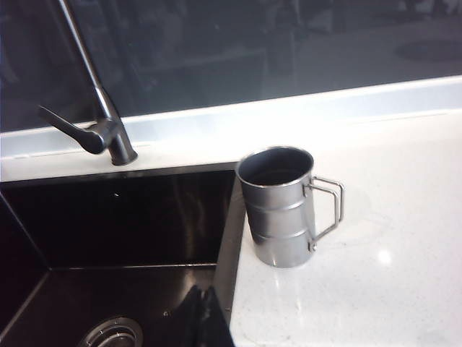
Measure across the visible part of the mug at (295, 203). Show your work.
Physical span: about 11.8 cm
Edge pixels: (281, 146), (309, 257)
Span in the image = sqrt((309 - 281)^2 + (257 - 146)^2) = 114 px
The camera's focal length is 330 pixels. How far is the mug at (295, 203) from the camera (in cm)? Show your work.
Distance = focal length * physical span / span in the image = 330 * 11.8 / 114 = 34.2 cm
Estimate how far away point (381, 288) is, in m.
0.303
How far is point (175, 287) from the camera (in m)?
0.587
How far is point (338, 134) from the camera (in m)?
0.562
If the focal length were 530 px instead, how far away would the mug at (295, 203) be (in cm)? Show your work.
Distance = focal length * physical span / span in the image = 530 * 11.8 / 114 = 54.9 cm
